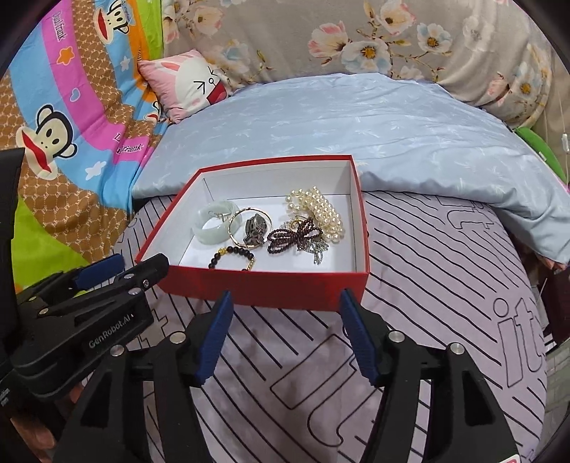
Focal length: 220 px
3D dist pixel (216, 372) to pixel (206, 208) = 227 mm
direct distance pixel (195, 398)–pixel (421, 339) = 215 mm
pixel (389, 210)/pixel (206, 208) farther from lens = Pixel (206, 208)
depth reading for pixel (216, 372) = 171 mm
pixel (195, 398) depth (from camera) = 154 mm
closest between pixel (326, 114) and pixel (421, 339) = Pixel (421, 339)
